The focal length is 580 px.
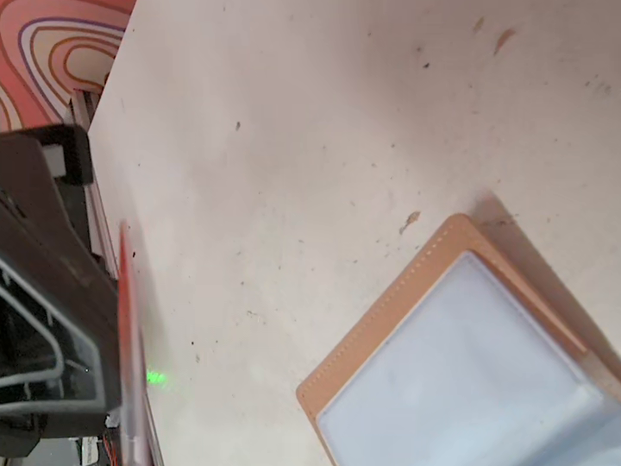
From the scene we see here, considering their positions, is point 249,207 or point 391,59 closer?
point 391,59

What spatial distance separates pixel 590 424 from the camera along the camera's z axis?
186 mm

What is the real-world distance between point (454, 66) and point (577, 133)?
5.5 cm

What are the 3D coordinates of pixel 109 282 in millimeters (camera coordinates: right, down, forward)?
(-39, 9, 108)

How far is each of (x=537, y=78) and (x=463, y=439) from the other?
4.45 inches

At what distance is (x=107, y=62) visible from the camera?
22.86 inches

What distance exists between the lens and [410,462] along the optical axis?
0.224m

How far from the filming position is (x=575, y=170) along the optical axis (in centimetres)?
21.1

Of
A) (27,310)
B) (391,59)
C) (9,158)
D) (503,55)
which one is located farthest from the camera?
(391,59)

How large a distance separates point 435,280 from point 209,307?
16.3 centimetres

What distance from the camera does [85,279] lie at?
0.107 metres

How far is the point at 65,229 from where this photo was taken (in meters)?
0.120

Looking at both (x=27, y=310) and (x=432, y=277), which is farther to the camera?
(x=432, y=277)

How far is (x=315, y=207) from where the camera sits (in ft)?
0.966

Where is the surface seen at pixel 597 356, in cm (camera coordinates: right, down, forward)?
(7.8, 3.5, 19.6)

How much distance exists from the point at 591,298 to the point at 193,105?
26.9cm

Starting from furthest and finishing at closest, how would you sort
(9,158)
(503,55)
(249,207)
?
1. (249,207)
2. (503,55)
3. (9,158)

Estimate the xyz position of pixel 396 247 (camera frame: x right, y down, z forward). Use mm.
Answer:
(31, 7, 257)

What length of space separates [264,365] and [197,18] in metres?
0.227

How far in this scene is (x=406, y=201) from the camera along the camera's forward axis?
0.841 ft

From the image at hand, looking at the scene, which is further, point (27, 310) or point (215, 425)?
point (215, 425)

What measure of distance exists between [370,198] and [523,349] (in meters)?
0.092

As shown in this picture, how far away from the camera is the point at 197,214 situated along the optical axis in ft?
1.232
